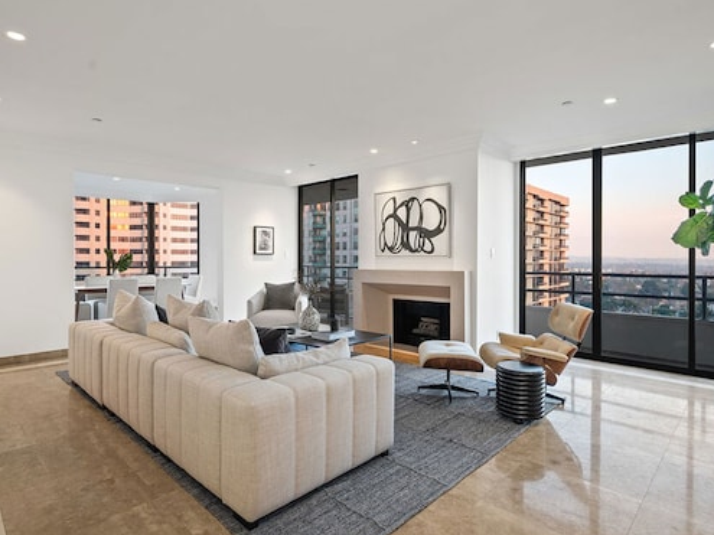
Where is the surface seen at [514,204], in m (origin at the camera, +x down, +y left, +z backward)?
(-0.89, -2.17, -6.09)

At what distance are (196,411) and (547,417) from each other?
9.04ft

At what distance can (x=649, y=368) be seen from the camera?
5104 mm

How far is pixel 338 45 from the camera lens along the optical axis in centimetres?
297

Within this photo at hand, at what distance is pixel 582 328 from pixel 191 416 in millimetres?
3367

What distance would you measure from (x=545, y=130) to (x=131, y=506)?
17.1 feet

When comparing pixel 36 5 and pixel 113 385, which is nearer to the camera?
pixel 36 5

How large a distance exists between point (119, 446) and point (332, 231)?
5185 mm

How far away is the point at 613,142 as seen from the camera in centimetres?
513

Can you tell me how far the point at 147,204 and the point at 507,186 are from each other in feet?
24.4

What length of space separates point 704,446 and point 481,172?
3424mm

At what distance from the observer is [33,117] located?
4425 mm

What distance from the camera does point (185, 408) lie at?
7.98 ft

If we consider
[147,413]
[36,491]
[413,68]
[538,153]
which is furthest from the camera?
[538,153]

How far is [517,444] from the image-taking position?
310 cm

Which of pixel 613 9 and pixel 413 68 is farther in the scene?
pixel 413 68

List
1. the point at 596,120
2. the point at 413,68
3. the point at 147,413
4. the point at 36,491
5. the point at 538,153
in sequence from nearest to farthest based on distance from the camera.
the point at 36,491
the point at 147,413
the point at 413,68
the point at 596,120
the point at 538,153

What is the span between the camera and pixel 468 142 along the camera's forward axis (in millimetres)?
5338

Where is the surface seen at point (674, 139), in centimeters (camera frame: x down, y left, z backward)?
(-143, -350, -489)

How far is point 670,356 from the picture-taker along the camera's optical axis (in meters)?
5.09

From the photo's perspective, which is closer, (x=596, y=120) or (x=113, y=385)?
(x=113, y=385)

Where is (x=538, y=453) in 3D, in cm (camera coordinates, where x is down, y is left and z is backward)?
(123, -120, -298)

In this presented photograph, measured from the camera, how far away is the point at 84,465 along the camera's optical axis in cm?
271
